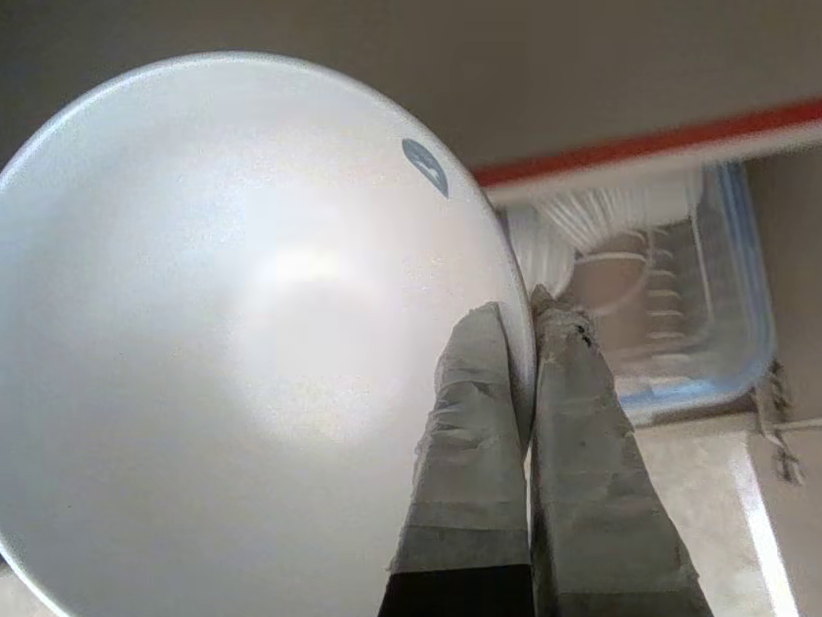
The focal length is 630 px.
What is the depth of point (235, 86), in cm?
12.4
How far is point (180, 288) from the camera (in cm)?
15.4
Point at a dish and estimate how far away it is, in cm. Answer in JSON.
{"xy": [210, 362], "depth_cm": 16.1}
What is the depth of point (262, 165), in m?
0.143
